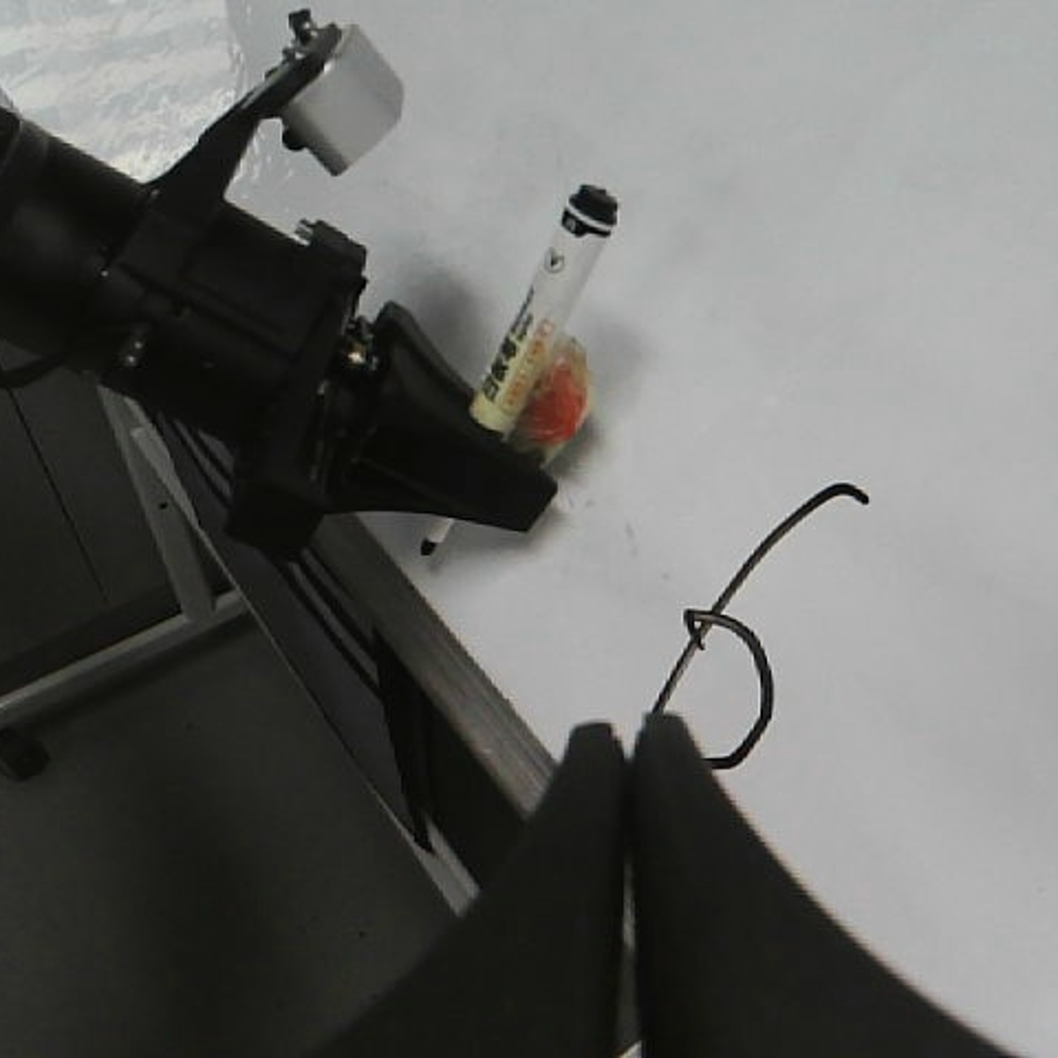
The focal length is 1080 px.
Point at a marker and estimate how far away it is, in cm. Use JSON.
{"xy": [591, 210], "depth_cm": 30.1}
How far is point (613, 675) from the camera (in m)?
0.350
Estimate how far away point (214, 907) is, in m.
1.225
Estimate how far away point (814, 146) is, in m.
0.354
